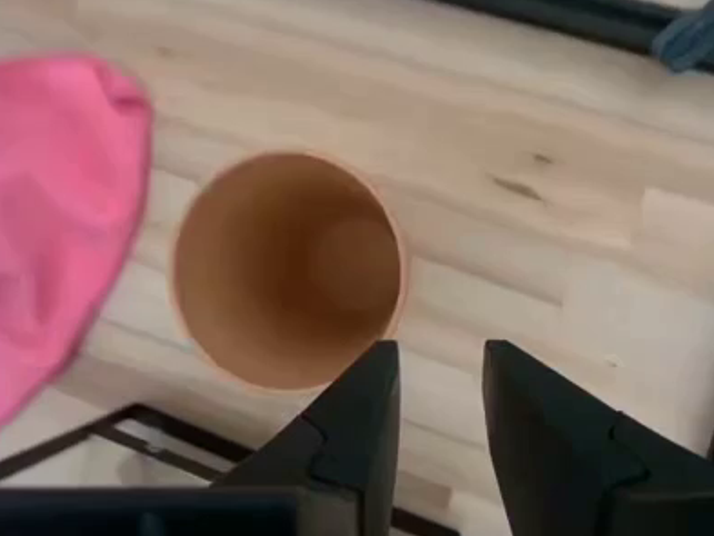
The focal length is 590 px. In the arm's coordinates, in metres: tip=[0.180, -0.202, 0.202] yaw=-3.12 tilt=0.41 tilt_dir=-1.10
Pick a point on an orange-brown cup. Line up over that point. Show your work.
Orange-brown cup: pixel (291, 251)
Spot straight below the gripper: (487, 300)
Error right in the picture ≈ -0.099 m
Error up in the picture ≈ 0.025 m
Picture right, in the arm's axes = (cos(yaw), sin(yaw)) = (cos(-3.12), sin(-3.12)) = (-1.000, -0.022)
Picture up, in the arm's axes = (-sin(yaw), cos(yaw)) = (0.022, -1.000)
Move = error right × picture right + error up × picture up = -0.099 × (-1.000, -0.022) + 0.025 × (0.022, -1.000) = (0.100, -0.023) m
Target = tip + move = (0.180, -0.202) + (0.100, -0.023) = (0.280, -0.225) m
Length of the move = √(0.100² + (-0.023)²) = 0.103 m
Lined up before moving (within 0.02 m)? 0.103 ≥ 0.02, so no
